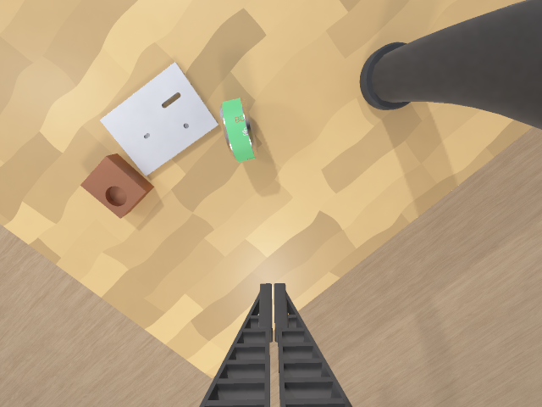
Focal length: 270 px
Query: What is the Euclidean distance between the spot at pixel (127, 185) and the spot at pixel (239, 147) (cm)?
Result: about 19.3 cm
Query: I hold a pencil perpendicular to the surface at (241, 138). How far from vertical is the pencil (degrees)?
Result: about 12°
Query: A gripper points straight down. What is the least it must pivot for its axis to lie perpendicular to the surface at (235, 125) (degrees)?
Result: about 13°
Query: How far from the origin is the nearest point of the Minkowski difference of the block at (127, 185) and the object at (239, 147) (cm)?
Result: about 14.9 cm
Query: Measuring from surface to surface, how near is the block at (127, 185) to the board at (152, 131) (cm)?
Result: about 0.7 cm
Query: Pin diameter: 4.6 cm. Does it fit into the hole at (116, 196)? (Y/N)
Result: N
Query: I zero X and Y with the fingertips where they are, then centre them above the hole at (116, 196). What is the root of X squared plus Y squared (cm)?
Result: about 23.5 cm
